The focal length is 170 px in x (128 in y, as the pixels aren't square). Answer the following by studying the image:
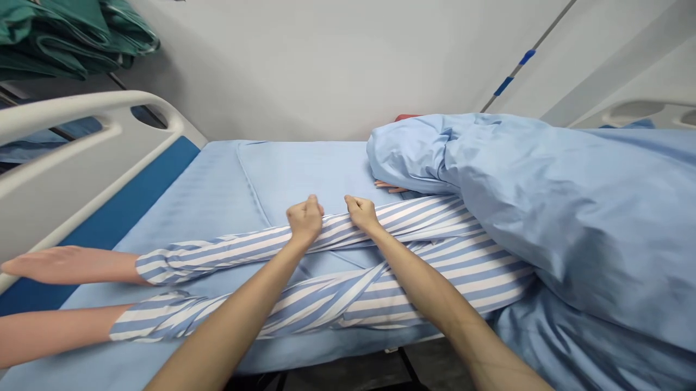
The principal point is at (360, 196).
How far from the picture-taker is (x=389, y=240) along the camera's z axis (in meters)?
0.321

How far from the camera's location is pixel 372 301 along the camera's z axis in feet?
0.967

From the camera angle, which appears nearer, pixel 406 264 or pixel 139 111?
pixel 406 264

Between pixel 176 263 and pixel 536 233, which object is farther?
pixel 176 263

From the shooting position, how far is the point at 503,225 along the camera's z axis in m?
0.296

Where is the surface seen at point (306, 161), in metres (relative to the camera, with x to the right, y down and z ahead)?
(-0.216, -0.184, 0.674)

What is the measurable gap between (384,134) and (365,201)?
1.034 feet

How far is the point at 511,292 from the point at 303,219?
16.87 inches

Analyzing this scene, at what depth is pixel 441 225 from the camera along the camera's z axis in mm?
417

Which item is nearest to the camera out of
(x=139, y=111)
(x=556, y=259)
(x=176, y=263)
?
(x=556, y=259)

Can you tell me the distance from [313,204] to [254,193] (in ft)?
1.180

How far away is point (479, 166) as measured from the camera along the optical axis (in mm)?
314

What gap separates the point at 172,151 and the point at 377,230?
751mm

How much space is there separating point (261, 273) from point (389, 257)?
207 millimetres

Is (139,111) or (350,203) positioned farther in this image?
(139,111)

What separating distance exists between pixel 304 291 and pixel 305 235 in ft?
0.468

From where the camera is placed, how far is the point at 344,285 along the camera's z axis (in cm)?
31.7

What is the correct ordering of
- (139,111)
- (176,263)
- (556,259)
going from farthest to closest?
(139,111) > (176,263) > (556,259)

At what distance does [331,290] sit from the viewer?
1.009 ft

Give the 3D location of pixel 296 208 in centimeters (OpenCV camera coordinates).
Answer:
(-11.3, 2.8, 29.6)

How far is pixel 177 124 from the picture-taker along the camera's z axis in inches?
23.43

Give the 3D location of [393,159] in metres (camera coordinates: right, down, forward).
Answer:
(0.094, -0.139, 0.491)

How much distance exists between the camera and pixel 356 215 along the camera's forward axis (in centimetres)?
34.9
